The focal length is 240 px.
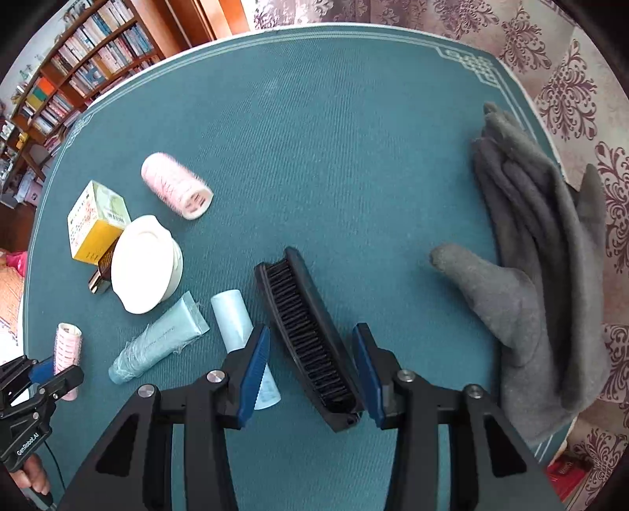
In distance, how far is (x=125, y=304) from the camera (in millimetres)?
130

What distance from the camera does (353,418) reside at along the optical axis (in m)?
0.106

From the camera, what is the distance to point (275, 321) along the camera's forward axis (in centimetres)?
11.8

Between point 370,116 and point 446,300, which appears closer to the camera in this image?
point 446,300

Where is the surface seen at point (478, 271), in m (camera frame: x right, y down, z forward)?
(0.082, 0.001, 0.097)

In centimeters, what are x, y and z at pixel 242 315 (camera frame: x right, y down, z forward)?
(-3.7, 2.6, 12.8)

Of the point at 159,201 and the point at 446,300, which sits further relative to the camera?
the point at 159,201

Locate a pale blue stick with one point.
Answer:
[244, 342]

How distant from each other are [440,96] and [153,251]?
0.861ft

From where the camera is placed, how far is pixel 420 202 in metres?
0.139

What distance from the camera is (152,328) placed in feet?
0.456

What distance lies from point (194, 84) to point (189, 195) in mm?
181

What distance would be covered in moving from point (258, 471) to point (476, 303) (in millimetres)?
173

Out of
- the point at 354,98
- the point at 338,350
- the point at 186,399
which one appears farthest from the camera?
the point at 354,98

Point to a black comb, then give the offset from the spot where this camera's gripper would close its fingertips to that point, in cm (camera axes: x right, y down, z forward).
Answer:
(305, 334), offset (-0.3, -0.4, -1.2)

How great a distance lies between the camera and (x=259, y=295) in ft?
0.464

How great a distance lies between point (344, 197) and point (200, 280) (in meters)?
0.108

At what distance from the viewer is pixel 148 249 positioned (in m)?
0.135

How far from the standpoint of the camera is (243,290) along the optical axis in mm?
143
